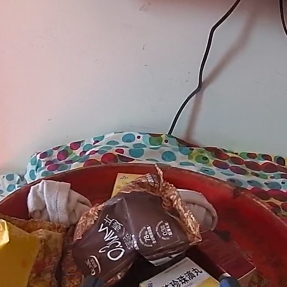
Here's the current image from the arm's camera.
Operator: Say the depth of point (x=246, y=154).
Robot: 19.2 in
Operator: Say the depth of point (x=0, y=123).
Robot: 24.1 in
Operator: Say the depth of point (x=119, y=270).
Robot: 6.9 in
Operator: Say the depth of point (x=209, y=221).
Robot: 10.3 in
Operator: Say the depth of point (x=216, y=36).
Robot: 17.4 in
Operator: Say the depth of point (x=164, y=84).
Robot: 19.5 in
